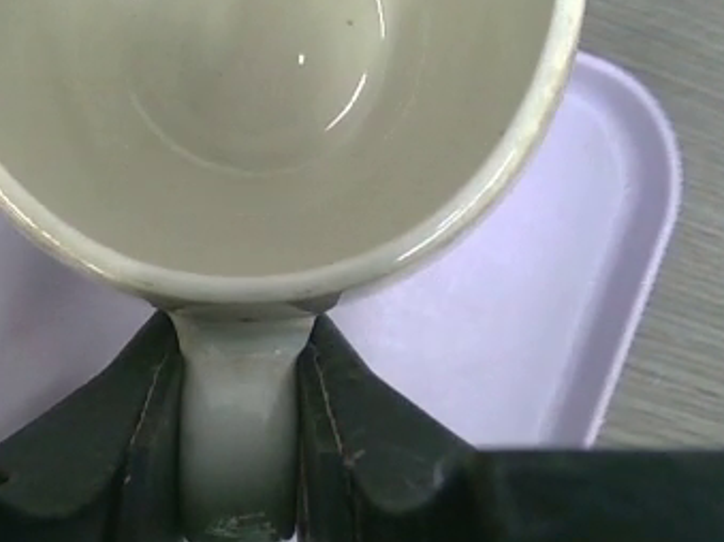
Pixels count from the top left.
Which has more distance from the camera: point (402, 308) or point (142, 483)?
Point (402, 308).

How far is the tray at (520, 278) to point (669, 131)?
About 0.053m.

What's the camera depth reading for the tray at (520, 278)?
About 0.234m.

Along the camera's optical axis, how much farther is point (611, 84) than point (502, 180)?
About 0.120m.

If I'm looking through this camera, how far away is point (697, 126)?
About 0.241m.

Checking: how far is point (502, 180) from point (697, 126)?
About 0.160m.

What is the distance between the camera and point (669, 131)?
About 0.223m.

